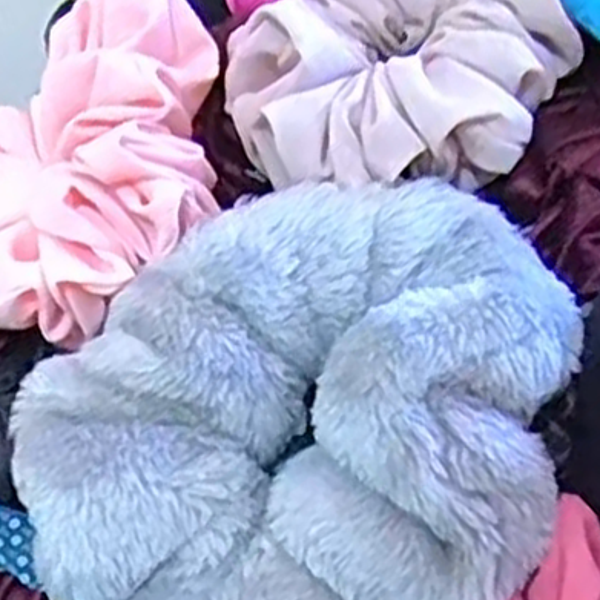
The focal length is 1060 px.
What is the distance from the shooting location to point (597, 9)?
31.4 cm

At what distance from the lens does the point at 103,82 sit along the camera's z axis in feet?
0.99

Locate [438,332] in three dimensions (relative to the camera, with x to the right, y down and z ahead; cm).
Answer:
(3.2, 0.8, 24.9)

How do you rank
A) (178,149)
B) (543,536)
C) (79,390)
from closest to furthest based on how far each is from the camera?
(543,536), (79,390), (178,149)

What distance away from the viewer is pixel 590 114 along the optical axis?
0.34 meters

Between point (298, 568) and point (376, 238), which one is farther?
point (376, 238)

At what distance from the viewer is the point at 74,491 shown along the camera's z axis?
253 millimetres

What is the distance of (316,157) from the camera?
30.1cm

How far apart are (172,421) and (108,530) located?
31 millimetres

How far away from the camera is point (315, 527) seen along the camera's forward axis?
0.25m

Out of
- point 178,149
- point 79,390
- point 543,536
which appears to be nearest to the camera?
point 543,536

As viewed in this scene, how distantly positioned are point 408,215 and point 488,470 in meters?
0.07

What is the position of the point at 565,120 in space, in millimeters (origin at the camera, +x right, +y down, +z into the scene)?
(83, -56, 333)

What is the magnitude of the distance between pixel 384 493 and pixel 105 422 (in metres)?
0.07

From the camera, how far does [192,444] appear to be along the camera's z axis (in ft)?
0.86

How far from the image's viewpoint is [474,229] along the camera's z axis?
0.923 ft

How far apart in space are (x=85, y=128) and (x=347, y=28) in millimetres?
88

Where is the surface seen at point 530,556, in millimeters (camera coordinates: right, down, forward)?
(53, 59, 244)

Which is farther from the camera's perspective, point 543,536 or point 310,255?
point 310,255

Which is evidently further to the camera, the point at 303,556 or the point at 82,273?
the point at 82,273

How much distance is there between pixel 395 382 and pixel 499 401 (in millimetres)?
26

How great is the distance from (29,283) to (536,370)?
0.14 m

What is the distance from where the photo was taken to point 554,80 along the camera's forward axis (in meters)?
0.33
